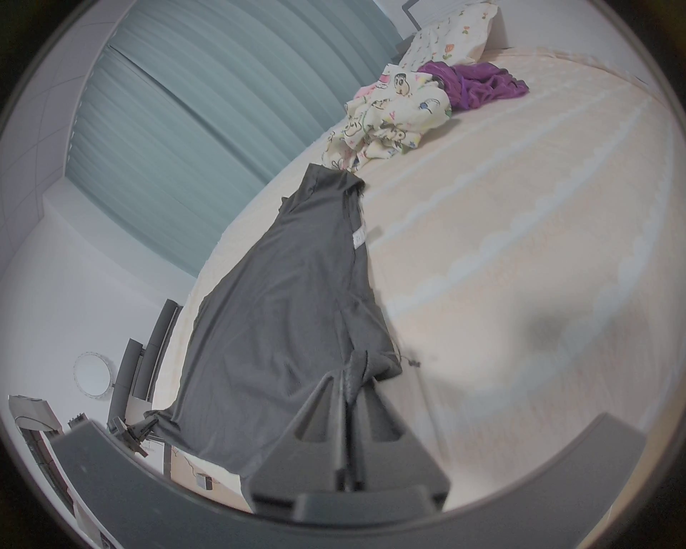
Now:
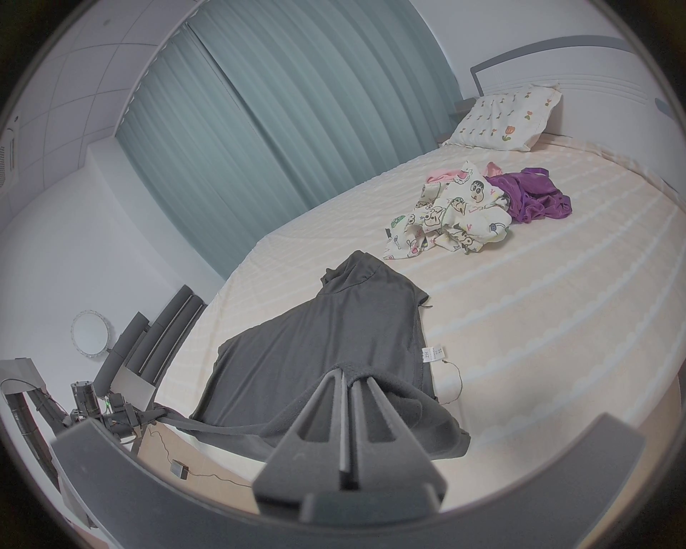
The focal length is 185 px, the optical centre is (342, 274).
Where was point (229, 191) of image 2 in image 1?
[184, 192]
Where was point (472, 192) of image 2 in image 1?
[396, 88]
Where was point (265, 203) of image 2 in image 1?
[222, 194]
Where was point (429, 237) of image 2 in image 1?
[359, 152]
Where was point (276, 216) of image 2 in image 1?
[237, 204]
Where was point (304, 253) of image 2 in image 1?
[253, 224]
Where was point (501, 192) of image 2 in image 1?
[428, 75]
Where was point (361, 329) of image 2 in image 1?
[285, 273]
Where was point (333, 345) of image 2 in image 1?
[260, 302]
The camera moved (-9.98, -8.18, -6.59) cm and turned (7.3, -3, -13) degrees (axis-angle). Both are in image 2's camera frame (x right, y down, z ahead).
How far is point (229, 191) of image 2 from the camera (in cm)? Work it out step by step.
Same point in image 1: (184, 192)
Lens distortion: too large to triangulate
Depth by eye ≈ 161.5 cm
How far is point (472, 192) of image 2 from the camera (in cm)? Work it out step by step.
Same point in image 1: (396, 88)
Lens distortion: too large to triangulate
Depth by eye ≈ 31.2 cm
